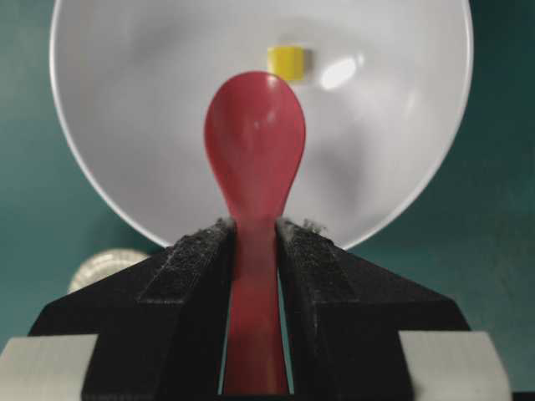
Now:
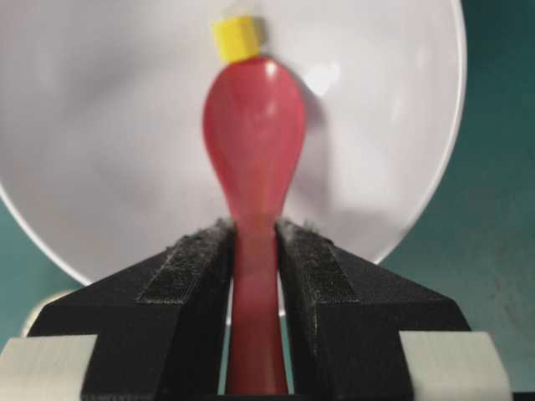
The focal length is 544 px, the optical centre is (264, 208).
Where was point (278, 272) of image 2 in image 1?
moved
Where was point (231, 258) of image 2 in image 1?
on the gripper
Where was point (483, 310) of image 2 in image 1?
[482, 281]
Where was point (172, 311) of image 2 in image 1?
on the gripper
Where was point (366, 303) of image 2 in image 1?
on the gripper
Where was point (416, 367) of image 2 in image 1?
on the gripper
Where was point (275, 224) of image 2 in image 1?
on the gripper
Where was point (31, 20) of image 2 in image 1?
out of view
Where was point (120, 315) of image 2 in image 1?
on the gripper
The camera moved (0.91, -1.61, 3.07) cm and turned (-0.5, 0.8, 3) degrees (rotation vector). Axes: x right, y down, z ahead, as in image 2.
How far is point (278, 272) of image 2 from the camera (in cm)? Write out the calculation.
Match in image 1: it moved, so can't triangulate
Estimated depth ≈ 14.2 cm
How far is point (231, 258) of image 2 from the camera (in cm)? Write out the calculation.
Match in image 1: it moves with the camera, so can't triangulate
Estimated depth ≈ 13.5 cm
